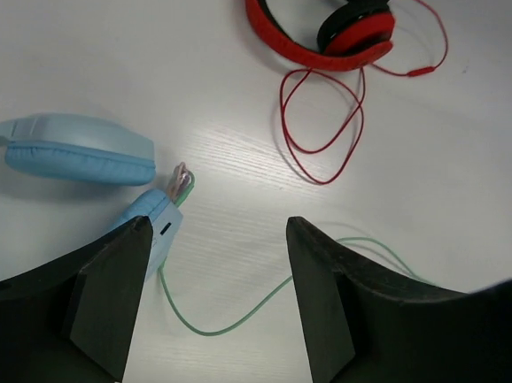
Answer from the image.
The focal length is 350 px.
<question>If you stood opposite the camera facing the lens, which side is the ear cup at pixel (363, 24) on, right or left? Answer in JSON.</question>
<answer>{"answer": "left"}</answer>
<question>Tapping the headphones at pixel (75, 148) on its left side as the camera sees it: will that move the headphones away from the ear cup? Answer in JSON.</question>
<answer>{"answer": "no"}</answer>
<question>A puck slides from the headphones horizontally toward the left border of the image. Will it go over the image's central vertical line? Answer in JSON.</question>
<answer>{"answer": "no"}</answer>
